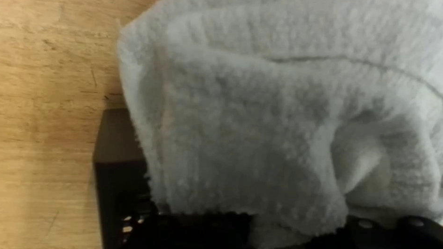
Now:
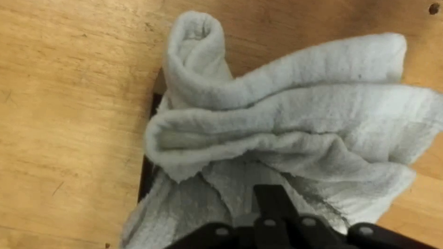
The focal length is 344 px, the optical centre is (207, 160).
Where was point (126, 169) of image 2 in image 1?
[53, 230]
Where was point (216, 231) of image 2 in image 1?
on the gripper
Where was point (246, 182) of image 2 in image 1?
moved
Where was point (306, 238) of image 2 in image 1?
on the gripper
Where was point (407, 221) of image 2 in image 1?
hidden
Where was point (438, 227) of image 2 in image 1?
hidden
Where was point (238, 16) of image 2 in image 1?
hidden
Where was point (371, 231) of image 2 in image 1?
on the gripper
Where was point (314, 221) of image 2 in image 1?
on the gripper
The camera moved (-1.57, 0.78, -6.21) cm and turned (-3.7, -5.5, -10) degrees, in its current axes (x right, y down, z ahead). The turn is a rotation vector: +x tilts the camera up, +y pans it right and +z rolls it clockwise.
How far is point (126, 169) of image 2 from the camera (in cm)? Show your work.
Same point in image 1: (53, 230)
Lens distortion: small
With the camera's turn undone = (53, 230) rotated by (3.7, 5.5, 10) degrees = (85, 181)
Disparity in x = 85 − 126 = -41 px
Pixels from centre = 85 − 207 = -122 px
Depth = (focal length × move right − pixels from centre × move ahead) ÷ disparity = (344 × (-1.57) − (-122) × (-6.21)) ÷ (-41) = (-540.08 − 757.62) ÷ (-41) = -1297.7 ÷ (-41) = 31.7 cm
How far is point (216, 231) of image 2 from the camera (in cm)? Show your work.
Same point in image 1: it moves with the camera, so can't triangulate
Estimated depth ≈ 11.9 cm
